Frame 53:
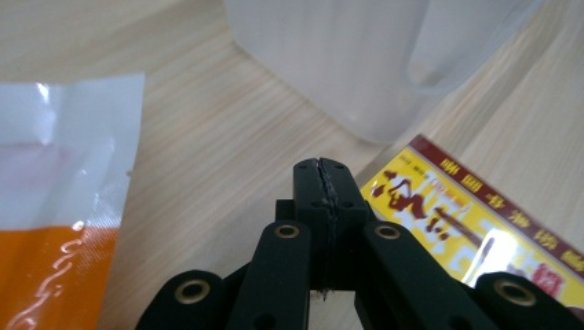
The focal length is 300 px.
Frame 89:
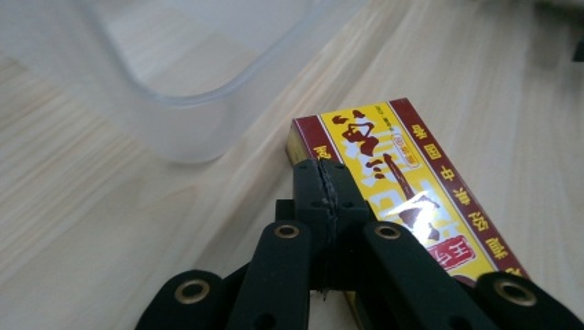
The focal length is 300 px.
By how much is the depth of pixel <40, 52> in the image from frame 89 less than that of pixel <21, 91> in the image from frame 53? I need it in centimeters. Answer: 2.4
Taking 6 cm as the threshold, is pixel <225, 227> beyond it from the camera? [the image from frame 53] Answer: Yes.
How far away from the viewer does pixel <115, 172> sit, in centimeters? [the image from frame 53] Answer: 14.4
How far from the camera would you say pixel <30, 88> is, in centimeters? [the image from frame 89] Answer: 13.8
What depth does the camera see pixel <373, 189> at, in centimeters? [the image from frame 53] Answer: 12.4
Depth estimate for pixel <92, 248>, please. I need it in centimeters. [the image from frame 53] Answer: 12.3
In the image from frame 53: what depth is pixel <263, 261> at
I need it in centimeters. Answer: 6.0
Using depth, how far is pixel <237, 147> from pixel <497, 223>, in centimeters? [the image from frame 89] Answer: 12.9
